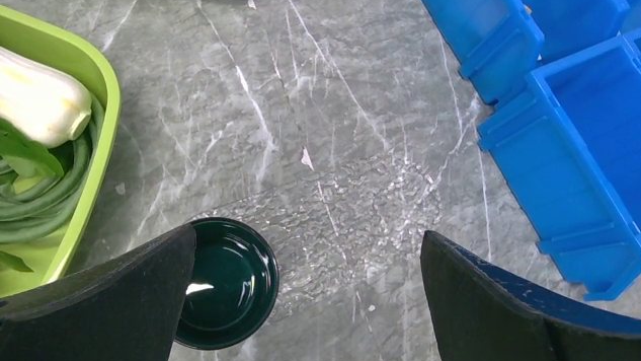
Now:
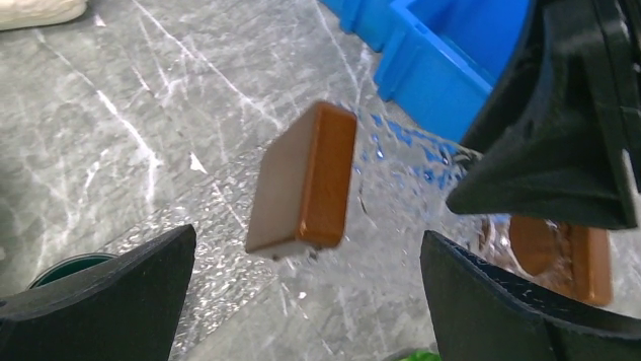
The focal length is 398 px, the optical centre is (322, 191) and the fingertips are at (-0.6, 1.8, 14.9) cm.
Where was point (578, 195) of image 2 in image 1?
out of view
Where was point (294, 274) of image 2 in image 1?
[369, 286]
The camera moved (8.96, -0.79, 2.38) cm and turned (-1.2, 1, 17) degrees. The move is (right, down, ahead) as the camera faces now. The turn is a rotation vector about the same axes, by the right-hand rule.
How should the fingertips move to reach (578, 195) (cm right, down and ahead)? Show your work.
Match in image 1: out of view, so can't triangulate
Depth: about 16.9 cm
Right of the camera = (x - centre x) * depth / focal length = (578 - 322) * 16.9 / 398 = 10.9 cm
Down from the camera = (y - centre y) * depth / focal length = (195 - 191) * 16.9 / 398 = 0.2 cm
From the fingertips = (right, down, depth) - fingertips = (10.9, 0.2, 16.9) - (-0.6, 1.8, 14.9) = (11.5, -1.6, 2.0) cm
Would closing now pinch that exact spot? no
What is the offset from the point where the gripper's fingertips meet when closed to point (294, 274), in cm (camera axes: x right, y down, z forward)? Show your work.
Match in image 1: (369, 286)
Lens distortion: small
With the camera's turn undone = (369, 286) rotated by (1.2, -1, -17) degrees = (386, 260)
Disparity in x = 386 - 294 = 92 px
Pixels from centre = 386 - 322 = 64 px
Depth = (focal length * move right - pixels from centre * move ahead) / disparity = (398 * 8.96 - 64 * 2.38) / 92 = (3566.08 - 152.32) / 92 = 3413.76 / 92 = 37.1 cm
Right of the camera = (x - centre x) * depth / focal length = (294 - 322) * 37.1 / 398 = -2.6 cm
Down from the camera = (y - centre y) * depth / focal length = (274 - 191) * 37.1 / 398 = 7.7 cm
From the fingertips = (right, down, depth) - fingertips = (-2.6, 7.7, 37.1) - (-0.6, 1.8, 14.9) = (-2.0, 5.9, 22.2) cm
Would closing now pinch that exact spot? no
